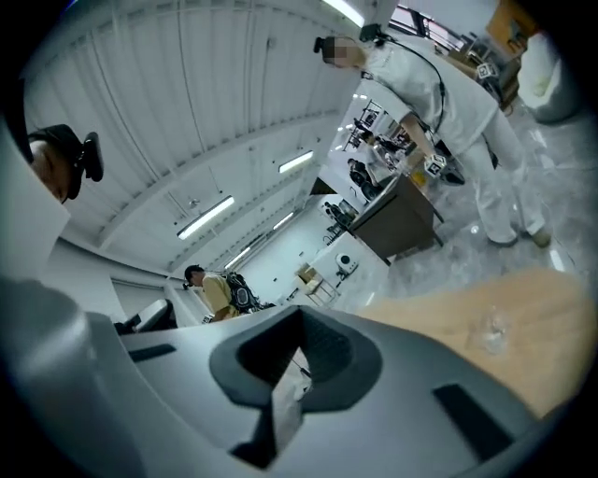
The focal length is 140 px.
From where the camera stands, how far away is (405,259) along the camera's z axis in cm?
135.3

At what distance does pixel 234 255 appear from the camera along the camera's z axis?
13.771ft

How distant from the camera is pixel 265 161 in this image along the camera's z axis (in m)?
2.59

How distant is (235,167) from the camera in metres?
2.11

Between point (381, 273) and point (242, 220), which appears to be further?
point (242, 220)

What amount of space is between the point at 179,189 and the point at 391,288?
2870 mm

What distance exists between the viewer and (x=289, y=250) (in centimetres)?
478.6

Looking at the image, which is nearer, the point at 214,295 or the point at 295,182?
the point at 214,295

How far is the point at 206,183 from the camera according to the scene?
1.87 meters

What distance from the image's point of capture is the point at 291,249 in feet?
15.81

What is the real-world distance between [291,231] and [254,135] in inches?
137.12

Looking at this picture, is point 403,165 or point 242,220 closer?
point 403,165

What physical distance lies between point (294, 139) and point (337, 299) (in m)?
3.24

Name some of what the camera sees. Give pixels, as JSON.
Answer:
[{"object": "small clear glass", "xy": [492, 330]}]

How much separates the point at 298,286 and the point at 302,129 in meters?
4.49

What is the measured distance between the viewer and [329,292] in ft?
7.68

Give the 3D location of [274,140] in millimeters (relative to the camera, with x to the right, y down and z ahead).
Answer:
(-506, -1814, 2280)

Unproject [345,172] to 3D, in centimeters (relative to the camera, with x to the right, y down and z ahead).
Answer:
(130.6, -195.0, 384.6)
